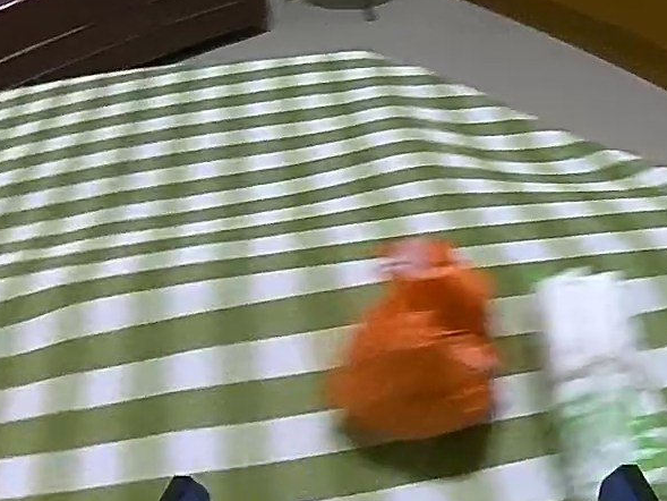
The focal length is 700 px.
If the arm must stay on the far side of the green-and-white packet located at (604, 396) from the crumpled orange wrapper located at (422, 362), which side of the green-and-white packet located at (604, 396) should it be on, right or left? Right.
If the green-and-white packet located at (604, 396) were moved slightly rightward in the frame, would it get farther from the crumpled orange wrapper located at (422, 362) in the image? Yes.
